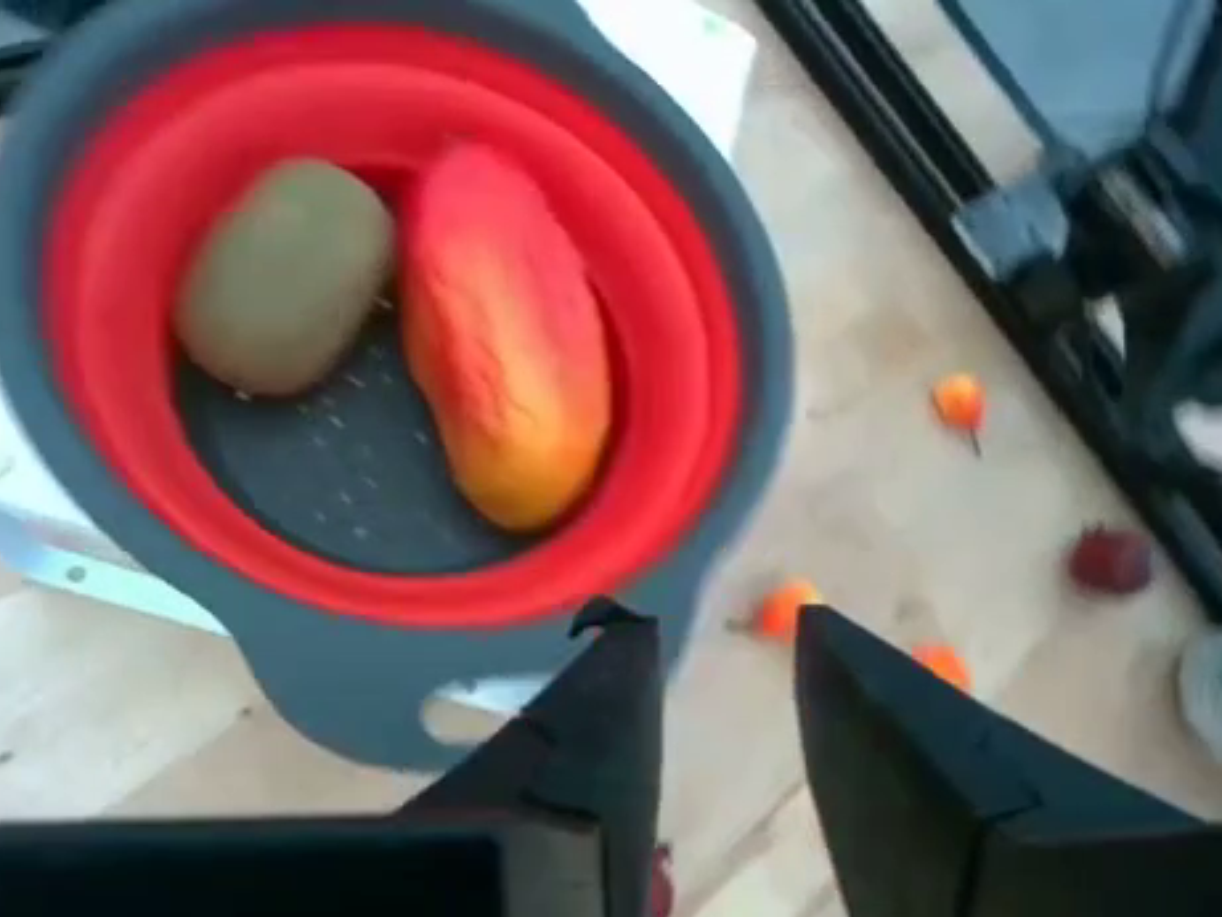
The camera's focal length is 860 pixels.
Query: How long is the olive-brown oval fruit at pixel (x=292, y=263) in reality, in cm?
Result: 6.9cm
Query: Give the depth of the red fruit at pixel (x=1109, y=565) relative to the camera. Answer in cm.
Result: 55.1cm
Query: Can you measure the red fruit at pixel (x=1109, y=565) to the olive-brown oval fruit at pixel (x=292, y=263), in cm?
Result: 52.0cm
